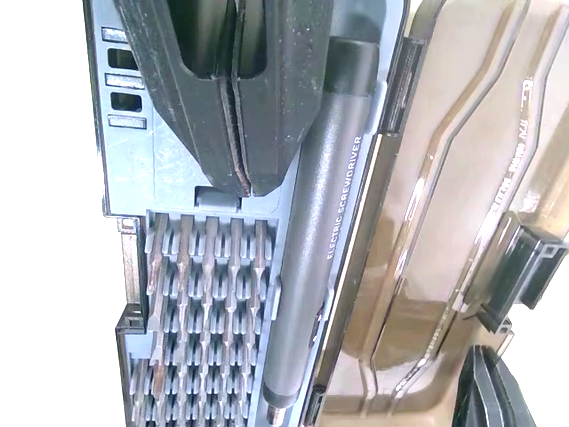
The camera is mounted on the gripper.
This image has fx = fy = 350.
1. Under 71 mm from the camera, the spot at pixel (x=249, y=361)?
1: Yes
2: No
2
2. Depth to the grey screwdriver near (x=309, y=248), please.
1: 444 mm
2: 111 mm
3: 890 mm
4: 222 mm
2
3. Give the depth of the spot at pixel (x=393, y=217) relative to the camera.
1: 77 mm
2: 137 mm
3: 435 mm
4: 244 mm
2
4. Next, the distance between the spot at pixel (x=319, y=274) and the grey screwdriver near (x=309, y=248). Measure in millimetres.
11 mm
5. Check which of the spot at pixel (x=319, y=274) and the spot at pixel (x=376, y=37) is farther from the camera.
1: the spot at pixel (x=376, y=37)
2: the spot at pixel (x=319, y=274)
2
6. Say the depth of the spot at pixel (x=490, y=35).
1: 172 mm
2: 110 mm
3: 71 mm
2
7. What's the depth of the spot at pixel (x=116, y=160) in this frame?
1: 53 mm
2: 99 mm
2
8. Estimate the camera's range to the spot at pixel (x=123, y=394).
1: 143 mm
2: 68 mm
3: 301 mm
1
